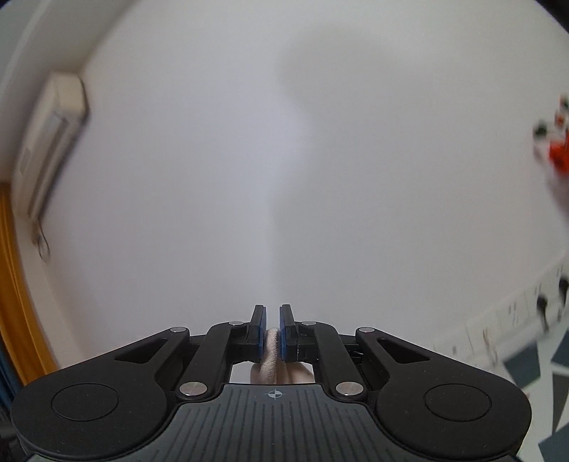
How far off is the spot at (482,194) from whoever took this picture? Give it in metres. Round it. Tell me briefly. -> Roughly 0.42 m from the viewpoint.
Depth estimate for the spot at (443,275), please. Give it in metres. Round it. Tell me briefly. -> Around 0.48 m.
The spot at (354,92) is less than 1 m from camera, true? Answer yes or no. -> yes
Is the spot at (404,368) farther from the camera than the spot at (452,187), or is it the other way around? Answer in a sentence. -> It's the spot at (452,187).
